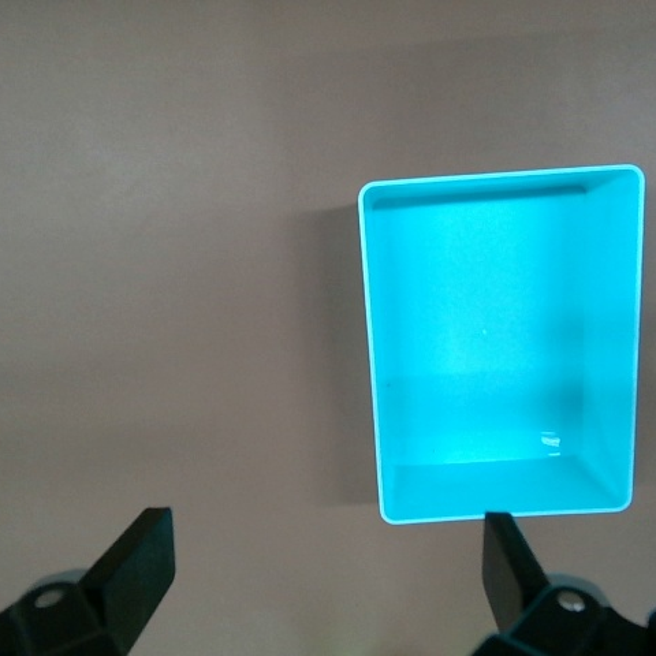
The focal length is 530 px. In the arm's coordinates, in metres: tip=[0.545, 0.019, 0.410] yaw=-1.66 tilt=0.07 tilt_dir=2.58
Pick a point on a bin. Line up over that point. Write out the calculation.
Bin: pixel (474, 328)
Spot straight below the gripper: (366, 322)
Error right in the image ≈ 0.110 m
Error up in the image ≈ -0.007 m
Image right, in the arm's axes = (cos(yaw), sin(yaw)) = (cos(-1.66), sin(-1.66)) = (-0.089, -0.996)
Image up, in the arm's axes = (-sin(yaw), cos(yaw)) = (0.996, -0.089)
Move = error right · image right + error up · image up = 0.110 · (-0.089, -0.996) + (-0.007) · (0.996, -0.089) = (-0.017, -0.109) m
New position = tip + move = (0.545, 0.019) + (-0.017, -0.109) = (0.528, -0.090) m
Length of the move = √((-0.017)² + (-0.109)²) = 0.110 m
Lined up before moving (within 0.02 m)? 0.110 ≥ 0.02, so no
